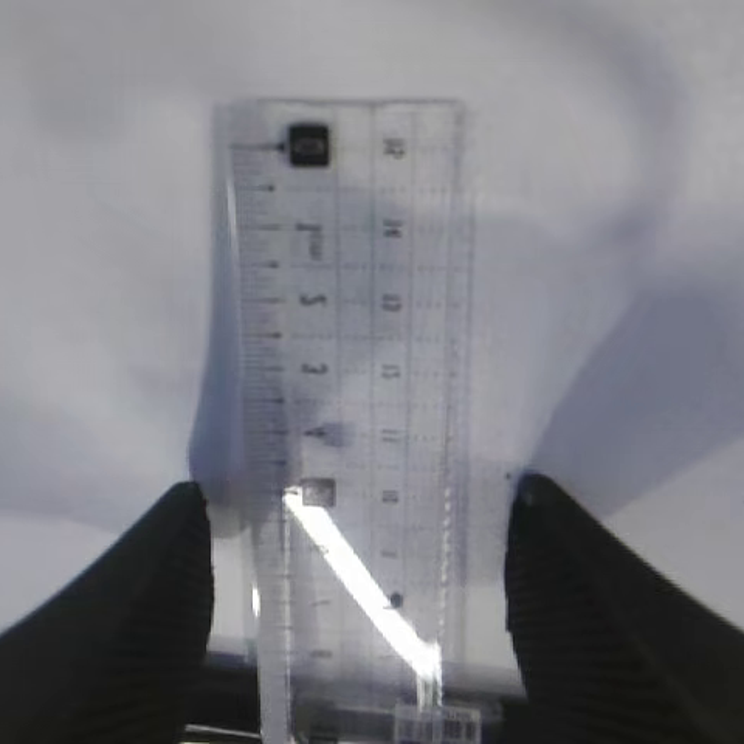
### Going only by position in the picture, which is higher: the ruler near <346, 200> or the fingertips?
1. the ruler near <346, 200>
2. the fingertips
1

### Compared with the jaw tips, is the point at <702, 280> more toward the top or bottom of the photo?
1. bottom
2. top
2

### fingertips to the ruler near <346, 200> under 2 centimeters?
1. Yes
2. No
2

